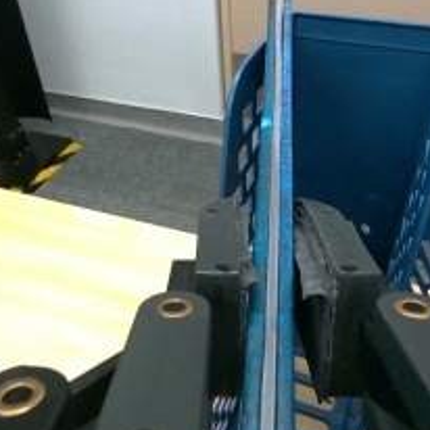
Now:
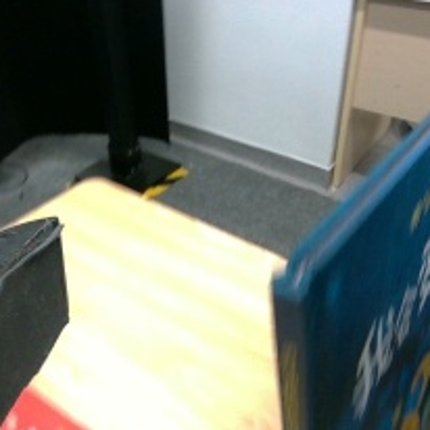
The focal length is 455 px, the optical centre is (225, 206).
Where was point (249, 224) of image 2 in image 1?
[152, 188]
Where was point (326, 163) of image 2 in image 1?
[218, 113]
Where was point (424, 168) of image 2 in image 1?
moved
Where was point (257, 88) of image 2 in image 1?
[135, 47]
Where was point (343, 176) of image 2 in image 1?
hidden
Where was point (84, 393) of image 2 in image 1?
out of view
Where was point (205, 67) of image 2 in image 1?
[75, 32]
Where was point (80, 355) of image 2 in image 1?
out of view
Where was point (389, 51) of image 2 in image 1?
out of view
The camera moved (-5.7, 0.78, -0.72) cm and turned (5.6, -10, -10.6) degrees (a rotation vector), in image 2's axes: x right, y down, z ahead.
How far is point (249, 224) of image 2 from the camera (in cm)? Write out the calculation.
Match in image 1: (152, 188)
Lens distortion: small
With the camera's turn undone = (152, 188) rotated by (-5.6, 10, 10.6) degrees = (232, 227)
Parallax in x = 232 - 249 = -17 px
Pixels from centre = 232 - 225 = 7 px
Depth = (focal length · move right - pixels from centre · move ahead) / parallax = (455 · (-5.7) - 7 · (-0.72)) / (-17) = (-2593.5 - (-5.04)) / (-17) = -2588.46 / (-17) = 152.3 cm
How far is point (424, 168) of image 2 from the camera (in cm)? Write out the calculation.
Match in image 1: it moved, so can't triangulate
Depth by eye ≈ 13.1 cm
